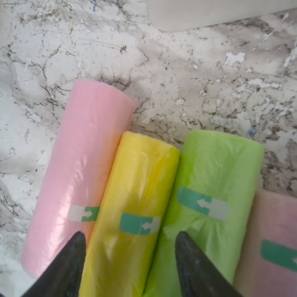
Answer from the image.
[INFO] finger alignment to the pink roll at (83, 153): left by 0.031m; up by 0.033m
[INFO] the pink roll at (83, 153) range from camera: 0.115m
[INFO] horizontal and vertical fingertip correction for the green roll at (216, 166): right by 0.052m; up by 0.035m
